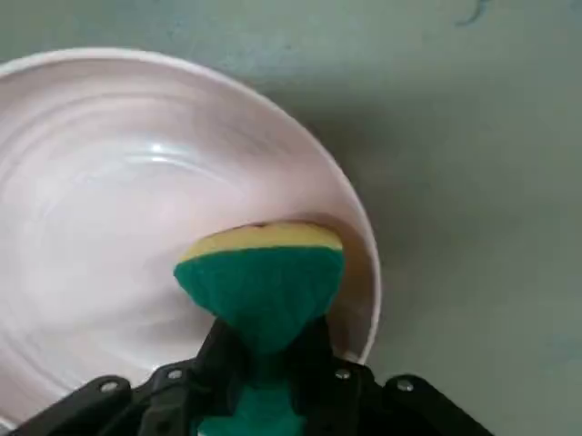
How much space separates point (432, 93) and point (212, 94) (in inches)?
3.42

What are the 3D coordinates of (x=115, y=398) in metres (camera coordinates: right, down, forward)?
(-0.047, 0.046, 0.091)

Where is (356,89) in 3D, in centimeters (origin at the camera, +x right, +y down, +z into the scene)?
(2.5, -5.3, 14.1)

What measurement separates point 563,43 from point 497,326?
131mm

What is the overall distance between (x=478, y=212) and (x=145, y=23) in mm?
159

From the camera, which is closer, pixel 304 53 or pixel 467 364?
pixel 304 53

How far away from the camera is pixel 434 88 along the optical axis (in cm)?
14.0

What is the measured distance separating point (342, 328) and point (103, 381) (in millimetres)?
96

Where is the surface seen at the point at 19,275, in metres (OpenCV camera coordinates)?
(-0.128, 0.025, 0.163)

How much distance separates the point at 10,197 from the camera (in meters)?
0.15

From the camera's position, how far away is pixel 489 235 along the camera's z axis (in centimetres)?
16.2

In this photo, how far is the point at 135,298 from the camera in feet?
0.55

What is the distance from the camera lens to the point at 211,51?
0.444 feet

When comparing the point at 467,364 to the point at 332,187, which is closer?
the point at 332,187

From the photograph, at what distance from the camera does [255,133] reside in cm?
13.6

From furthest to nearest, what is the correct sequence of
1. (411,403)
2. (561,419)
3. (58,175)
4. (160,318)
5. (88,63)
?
1. (561,419)
2. (160,318)
3. (58,175)
4. (88,63)
5. (411,403)

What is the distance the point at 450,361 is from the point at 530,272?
0.06 meters

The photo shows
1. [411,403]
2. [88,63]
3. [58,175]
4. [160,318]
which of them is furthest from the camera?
[160,318]

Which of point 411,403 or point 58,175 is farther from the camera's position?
point 58,175

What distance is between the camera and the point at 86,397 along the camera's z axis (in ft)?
0.29

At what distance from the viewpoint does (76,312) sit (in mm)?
170

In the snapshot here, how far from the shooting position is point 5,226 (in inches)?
6.08

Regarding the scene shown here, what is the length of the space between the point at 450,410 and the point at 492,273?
0.10m
